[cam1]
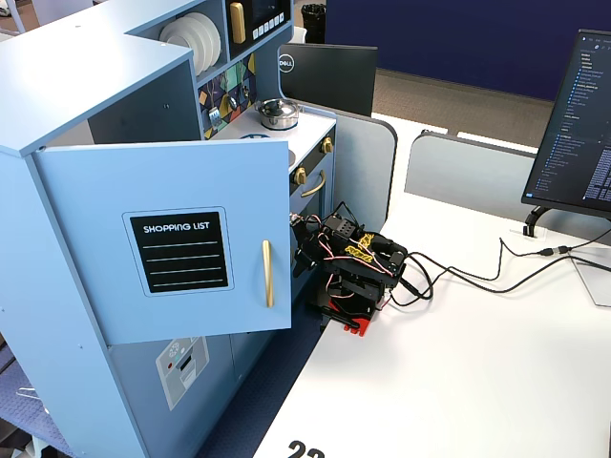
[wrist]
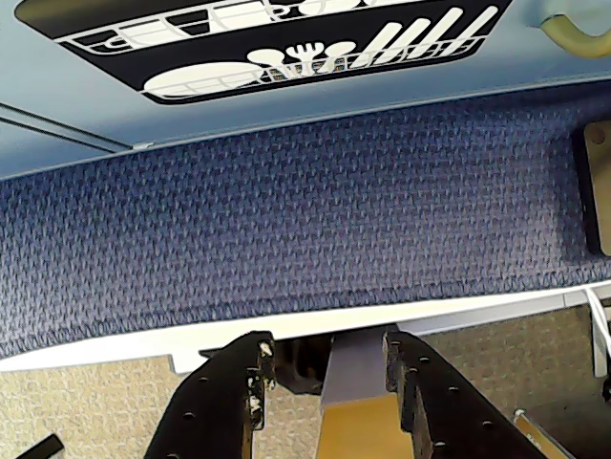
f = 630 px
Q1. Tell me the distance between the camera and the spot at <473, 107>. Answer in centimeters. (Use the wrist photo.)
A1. It's 31.7 centimeters away.

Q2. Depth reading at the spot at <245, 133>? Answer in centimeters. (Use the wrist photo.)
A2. Looks like 31.7 centimeters.

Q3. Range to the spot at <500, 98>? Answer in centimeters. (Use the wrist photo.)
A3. Maybe 31.7 centimeters.

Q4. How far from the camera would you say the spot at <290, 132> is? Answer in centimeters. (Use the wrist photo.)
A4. Close to 31.8 centimeters.

